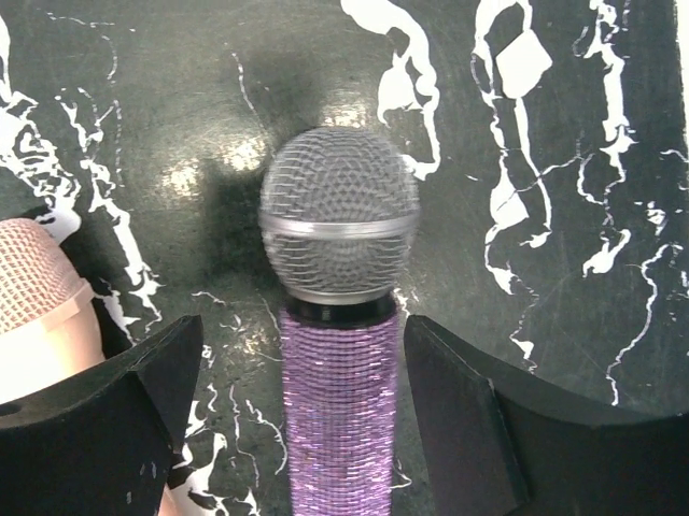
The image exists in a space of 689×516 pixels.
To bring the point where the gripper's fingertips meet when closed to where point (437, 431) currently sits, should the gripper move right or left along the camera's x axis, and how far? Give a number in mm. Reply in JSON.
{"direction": "right", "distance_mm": 36}

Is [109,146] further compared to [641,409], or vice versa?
[641,409]

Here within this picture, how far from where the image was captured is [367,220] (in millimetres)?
131

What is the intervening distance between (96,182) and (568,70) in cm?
17.8

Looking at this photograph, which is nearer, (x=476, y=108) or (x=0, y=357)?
(x=0, y=357)

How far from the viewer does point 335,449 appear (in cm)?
15.1

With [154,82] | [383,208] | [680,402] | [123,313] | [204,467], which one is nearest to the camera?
[383,208]

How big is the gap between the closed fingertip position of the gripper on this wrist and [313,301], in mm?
13

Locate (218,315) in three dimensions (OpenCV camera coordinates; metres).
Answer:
(-0.051, 0.023, 0.184)

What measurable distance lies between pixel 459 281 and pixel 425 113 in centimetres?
6.7

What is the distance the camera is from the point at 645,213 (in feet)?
0.639

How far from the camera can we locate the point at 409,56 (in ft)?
0.549

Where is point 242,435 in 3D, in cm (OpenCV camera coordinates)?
(-4.5, 7.8, 20.1)

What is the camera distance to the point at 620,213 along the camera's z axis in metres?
0.194

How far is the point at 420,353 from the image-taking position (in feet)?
0.426

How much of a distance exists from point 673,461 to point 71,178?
183 mm

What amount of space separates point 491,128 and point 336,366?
105mm

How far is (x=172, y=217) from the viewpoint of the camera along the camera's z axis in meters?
0.172

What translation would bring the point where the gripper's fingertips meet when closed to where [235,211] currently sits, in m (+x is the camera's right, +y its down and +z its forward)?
(-0.028, -0.038, 0.026)

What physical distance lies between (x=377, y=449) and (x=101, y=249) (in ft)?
0.409

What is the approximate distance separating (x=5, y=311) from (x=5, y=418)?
0.282 ft

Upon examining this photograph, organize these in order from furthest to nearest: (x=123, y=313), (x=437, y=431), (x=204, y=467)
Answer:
(x=204, y=467) > (x=123, y=313) > (x=437, y=431)

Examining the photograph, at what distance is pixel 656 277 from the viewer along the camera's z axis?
0.204 metres

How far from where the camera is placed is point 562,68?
0.175 m

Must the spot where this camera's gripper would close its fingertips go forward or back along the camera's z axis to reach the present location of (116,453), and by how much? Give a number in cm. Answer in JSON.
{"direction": "back", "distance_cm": 6.9}

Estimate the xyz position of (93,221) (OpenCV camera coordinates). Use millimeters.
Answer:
(-95, -14, 169)
